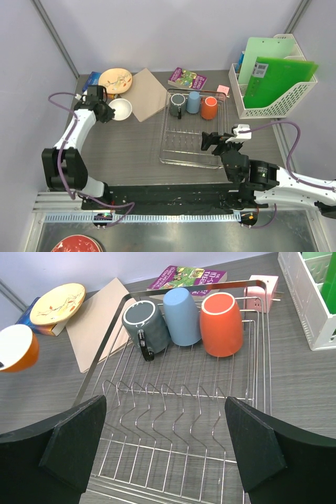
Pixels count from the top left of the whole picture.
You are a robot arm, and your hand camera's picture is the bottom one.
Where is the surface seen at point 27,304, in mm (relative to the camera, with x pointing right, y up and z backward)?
(-589, 306, -845)

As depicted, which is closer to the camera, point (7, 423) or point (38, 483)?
point (38, 483)

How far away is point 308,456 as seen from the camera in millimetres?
61

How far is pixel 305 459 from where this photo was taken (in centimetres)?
6.2

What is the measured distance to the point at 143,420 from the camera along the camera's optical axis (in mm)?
422

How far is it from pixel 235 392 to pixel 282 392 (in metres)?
0.083

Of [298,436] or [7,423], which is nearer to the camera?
[298,436]

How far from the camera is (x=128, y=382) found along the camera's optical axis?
48.3 cm

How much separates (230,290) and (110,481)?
1.755 ft

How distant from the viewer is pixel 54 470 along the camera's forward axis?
83mm

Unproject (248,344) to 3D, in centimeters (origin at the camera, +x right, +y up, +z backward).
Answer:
(17.4, 7.3, -44.8)

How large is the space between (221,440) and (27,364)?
42.0cm

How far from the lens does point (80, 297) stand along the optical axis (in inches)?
26.40

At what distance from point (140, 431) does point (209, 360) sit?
8.27 inches

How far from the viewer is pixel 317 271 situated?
428mm

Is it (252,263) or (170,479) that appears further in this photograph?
(252,263)

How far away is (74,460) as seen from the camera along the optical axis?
0.100 meters
